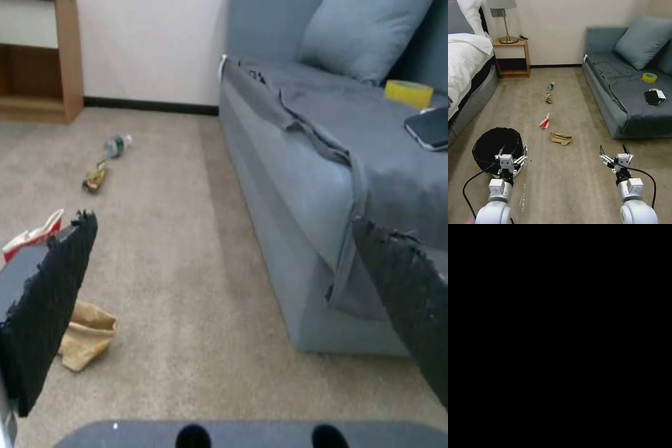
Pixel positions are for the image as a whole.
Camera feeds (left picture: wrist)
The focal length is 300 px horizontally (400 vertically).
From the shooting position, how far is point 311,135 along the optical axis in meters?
0.55

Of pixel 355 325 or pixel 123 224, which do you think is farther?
pixel 123 224

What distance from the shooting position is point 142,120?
65.95 inches

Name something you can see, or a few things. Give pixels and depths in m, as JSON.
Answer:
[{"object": "paper bag", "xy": [87, 333], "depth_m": 0.534}]

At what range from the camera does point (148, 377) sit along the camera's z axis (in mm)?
536

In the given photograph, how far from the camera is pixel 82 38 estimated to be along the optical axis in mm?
1644

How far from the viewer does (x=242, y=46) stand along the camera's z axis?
1647mm

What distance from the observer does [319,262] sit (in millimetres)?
531

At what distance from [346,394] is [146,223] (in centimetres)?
61.6

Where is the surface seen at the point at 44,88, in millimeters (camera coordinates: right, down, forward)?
(-998, -568, 1597)

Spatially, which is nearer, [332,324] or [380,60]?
[332,324]

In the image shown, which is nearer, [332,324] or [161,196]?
[332,324]

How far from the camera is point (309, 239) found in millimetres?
534

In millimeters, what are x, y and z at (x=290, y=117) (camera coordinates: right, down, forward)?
(137, -167, 642)

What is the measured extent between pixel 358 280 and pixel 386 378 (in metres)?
0.24

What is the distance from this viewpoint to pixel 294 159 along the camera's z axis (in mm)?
574

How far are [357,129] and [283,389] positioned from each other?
0.40 meters

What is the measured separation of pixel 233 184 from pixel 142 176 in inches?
13.96
